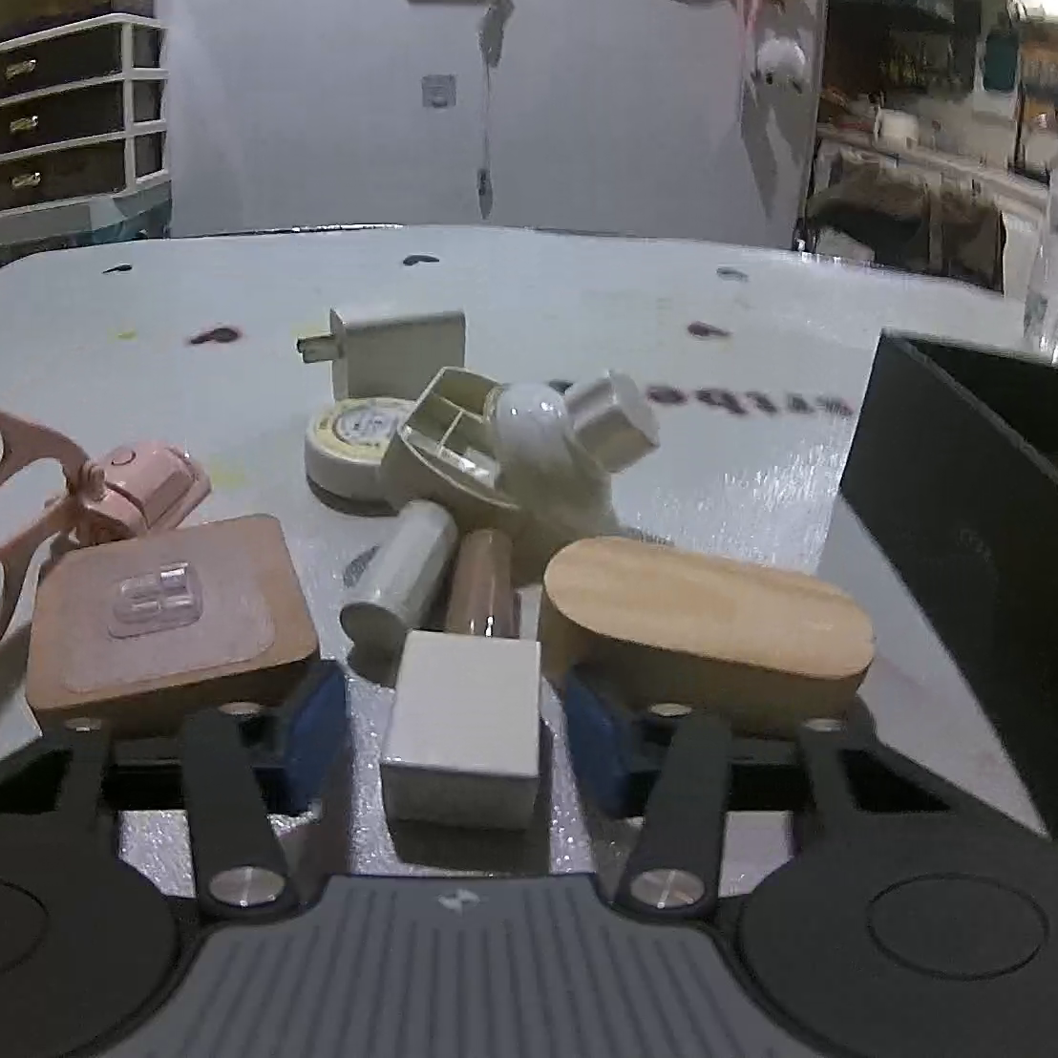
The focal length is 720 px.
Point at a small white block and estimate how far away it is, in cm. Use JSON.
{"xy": [460, 745], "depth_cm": 13.6}
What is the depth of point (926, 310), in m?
0.521
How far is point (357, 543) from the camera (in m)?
0.227
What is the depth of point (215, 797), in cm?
7.6
